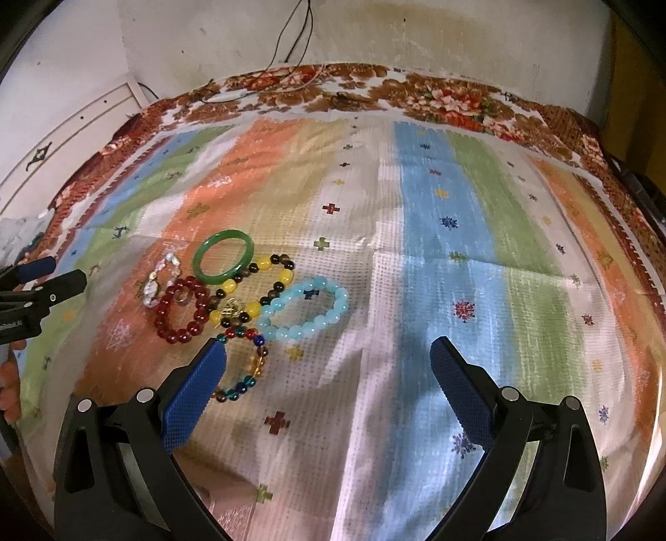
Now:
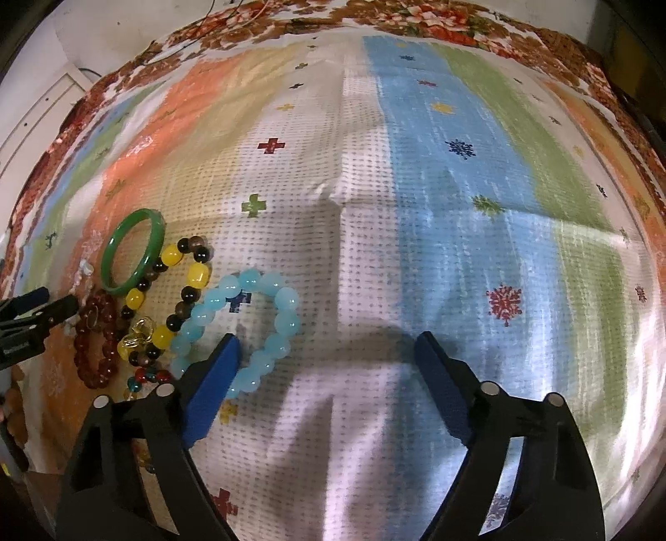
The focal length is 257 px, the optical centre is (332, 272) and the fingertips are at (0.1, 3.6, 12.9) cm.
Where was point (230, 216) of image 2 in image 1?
[306, 247]
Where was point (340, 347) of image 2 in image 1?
[369, 322]
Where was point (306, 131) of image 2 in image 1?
[353, 203]
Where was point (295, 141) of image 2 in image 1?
[346, 208]
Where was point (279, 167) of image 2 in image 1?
[337, 224]
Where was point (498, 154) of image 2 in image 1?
[472, 226]
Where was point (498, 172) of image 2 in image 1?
[470, 237]
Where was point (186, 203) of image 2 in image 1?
[272, 234]
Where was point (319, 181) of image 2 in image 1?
[362, 236]
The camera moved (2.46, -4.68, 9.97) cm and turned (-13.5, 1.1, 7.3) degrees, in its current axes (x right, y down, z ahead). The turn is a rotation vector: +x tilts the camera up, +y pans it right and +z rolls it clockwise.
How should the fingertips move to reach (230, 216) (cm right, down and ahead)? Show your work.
Same point in image 1: (306, 247)
Lens distortion: too large to triangulate
Estimated depth ≈ 14.8 cm
Right of the camera ≈ -6.3 cm
Down from the camera ≈ -3.5 cm
Offset = (right, down, depth) − fingertips = (-6.3, -3.5, 14.8) − (0.1, 3.6, 12.9) = (-6.4, -7.1, 1.9) cm
Between the fingers? no
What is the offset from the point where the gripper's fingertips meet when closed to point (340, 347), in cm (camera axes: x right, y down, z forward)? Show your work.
Same point in image 1: (369, 322)
Lens distortion: small
With the camera's turn undone = (369, 322) rotated by (13.5, -1.1, -7.3) degrees = (366, 256)
Disparity in y = 256 − 347 = -91 px
Pixels from centre = 256 − 272 = -16 px
Depth = (focal length × move down − pixels from centre × move ahead) ÷ disparity = (257 × (-4.68) − (-16) × 9.97) ÷ (-91) = (-1202.76 − (-159.52)) ÷ (-91) = -1043.24 ÷ (-91) = 11.5 cm
Right of the camera = (x − centre x) × depth ÷ focal length = (340 − 332) × 11.5 ÷ 257 = 0.4 cm
Down from the camera = (y − centre y) × depth ÷ focal length = (347 − 272) × 11.5 ÷ 257 = 3.4 cm
Offset = (right, down, depth) − fingertips = (0.4, 3.4, 11.5) − (0.1, 3.6, 12.9) = (0.3, -0.2, -1.4) cm
Between the fingers? yes
